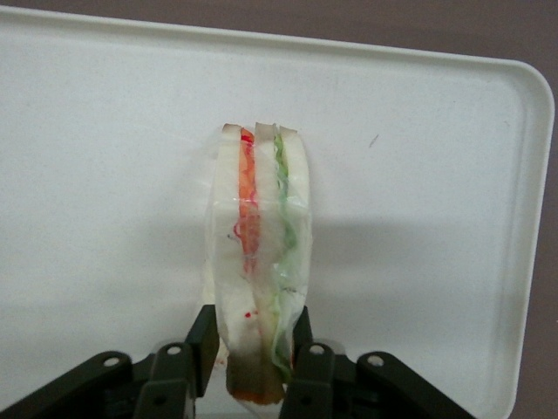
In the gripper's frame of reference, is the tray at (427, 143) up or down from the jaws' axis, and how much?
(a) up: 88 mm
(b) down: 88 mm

a

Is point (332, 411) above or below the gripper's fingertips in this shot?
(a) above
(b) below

b

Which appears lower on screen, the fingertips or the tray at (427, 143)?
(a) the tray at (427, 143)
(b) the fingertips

b

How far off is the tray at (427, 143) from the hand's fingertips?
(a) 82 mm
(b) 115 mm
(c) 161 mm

c

